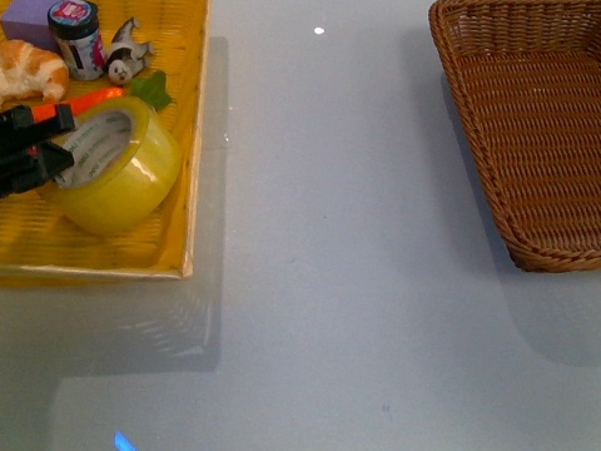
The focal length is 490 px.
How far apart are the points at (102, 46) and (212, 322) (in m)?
0.35
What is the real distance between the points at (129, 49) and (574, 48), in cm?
53.9
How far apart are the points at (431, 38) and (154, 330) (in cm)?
41.3
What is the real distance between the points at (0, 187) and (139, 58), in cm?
24.4
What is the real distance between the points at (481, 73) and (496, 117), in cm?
6.9
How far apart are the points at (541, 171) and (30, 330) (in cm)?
114.2
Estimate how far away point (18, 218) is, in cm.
44.9
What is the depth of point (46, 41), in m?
0.54
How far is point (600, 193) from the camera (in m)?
0.47
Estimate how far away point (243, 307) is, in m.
0.43
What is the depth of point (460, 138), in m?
0.45
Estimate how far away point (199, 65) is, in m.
0.51
